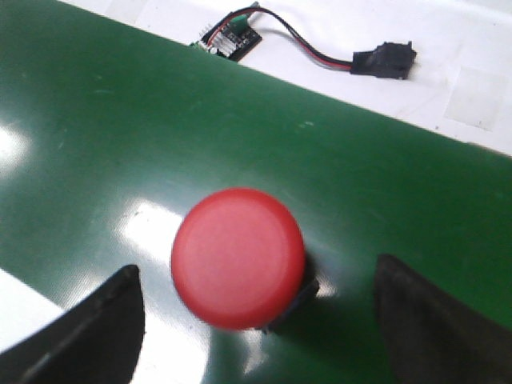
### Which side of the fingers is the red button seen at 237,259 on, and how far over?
left by 7 millimeters

